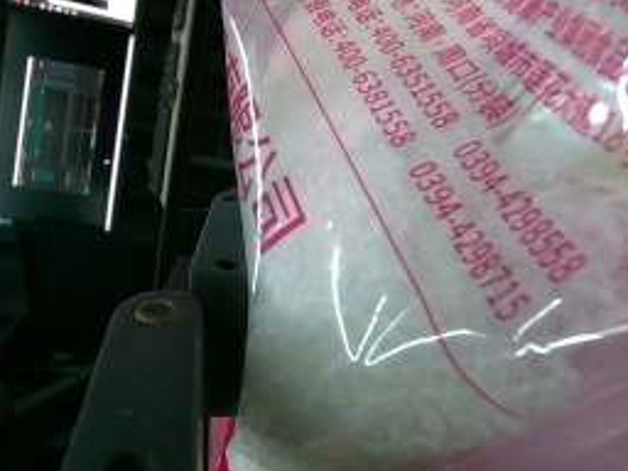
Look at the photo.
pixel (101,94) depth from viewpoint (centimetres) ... 160
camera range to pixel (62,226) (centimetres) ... 162
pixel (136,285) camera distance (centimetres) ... 175
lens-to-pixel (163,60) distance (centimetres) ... 175
